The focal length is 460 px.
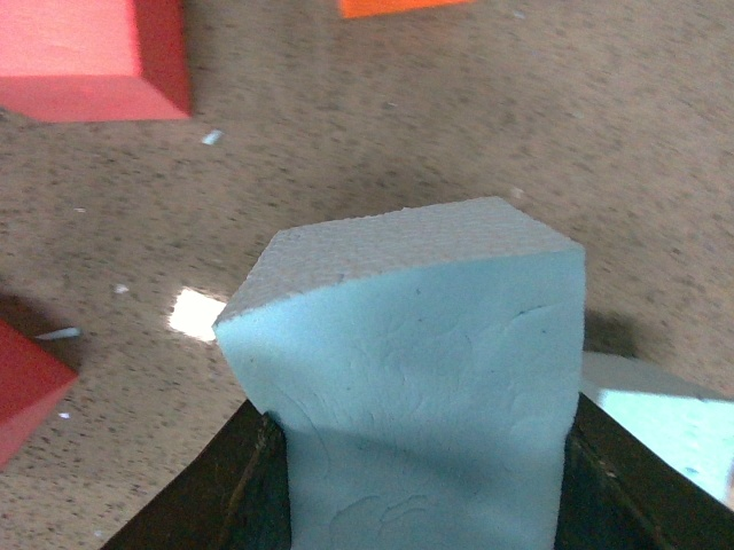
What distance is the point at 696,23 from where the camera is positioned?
0.211 metres

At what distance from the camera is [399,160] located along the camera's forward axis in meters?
0.201

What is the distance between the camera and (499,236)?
7.7 cm

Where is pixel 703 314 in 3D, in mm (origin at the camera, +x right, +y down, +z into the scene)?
(169, 16, 227)

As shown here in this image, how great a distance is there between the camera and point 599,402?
0.155 meters

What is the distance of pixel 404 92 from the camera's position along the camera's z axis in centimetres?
19.8

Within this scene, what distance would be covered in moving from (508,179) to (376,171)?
0.061 m

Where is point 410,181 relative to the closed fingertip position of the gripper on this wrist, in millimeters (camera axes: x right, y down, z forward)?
(9, -63, 101)

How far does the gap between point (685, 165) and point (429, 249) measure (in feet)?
0.684

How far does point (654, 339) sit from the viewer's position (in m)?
0.225

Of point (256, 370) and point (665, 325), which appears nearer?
point (256, 370)

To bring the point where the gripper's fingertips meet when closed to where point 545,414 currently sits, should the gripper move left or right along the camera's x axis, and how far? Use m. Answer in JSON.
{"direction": "right", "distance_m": 0.020}

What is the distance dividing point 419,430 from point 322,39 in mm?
174

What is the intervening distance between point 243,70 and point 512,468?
17.9cm

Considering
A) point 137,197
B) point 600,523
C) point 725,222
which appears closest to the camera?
point 600,523

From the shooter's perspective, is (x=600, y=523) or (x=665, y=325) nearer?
(x=600, y=523)

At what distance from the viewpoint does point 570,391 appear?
7.3 centimetres

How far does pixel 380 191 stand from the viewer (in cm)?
20.2

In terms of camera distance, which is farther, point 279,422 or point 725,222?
point 725,222

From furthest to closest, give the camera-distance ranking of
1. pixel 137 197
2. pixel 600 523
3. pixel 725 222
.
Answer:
pixel 725 222
pixel 137 197
pixel 600 523

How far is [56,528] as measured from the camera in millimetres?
200

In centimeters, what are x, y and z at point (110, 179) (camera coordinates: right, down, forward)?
(-10.5, -4.2, 18.6)

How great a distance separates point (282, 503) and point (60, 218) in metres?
0.171

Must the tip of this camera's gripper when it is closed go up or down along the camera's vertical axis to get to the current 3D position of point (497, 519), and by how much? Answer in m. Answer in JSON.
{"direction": "down", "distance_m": 0.022}

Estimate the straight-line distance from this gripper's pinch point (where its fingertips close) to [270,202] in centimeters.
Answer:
11.9

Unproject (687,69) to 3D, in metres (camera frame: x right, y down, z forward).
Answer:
(0.151, -0.100, 0.213)

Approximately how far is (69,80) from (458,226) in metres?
0.123
